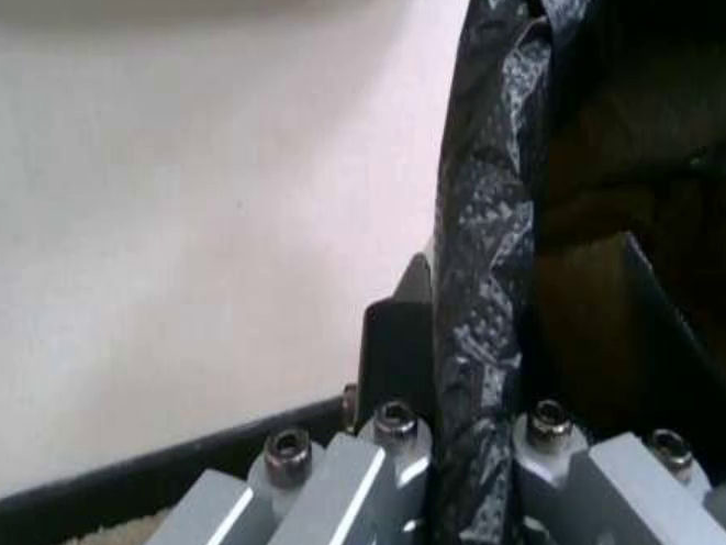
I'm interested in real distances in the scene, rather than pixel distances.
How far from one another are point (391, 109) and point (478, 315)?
34.4 cm

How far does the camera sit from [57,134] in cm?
34.0

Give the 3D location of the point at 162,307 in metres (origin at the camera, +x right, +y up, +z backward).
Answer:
(-0.157, -0.021, -0.427)

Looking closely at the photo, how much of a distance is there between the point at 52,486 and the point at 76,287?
156 millimetres

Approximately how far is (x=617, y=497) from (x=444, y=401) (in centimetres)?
3.5

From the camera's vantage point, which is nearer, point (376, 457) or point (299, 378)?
point (376, 457)

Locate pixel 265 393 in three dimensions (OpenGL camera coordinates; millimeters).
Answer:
(-93, -88, -518)

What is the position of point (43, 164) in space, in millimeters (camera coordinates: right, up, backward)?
(-201, 51, -344)

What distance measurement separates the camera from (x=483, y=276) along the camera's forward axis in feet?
0.348

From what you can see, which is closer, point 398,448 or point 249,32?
point 398,448

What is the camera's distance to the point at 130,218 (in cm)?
38.5

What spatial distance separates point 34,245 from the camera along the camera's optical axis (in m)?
0.363

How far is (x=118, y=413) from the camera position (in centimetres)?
45.4

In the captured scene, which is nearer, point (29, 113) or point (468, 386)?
point (468, 386)

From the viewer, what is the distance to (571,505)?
88 mm

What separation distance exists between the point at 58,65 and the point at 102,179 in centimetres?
6.2

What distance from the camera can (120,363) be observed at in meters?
0.434

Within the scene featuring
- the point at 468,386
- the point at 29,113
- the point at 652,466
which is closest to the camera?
the point at 652,466

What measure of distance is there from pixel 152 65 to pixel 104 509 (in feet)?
1.011

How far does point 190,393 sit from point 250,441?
0.078 metres

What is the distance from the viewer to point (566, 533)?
0.297 feet

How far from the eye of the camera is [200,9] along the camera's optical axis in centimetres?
34.5

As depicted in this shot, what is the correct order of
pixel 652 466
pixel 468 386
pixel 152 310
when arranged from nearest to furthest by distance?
1. pixel 652 466
2. pixel 468 386
3. pixel 152 310
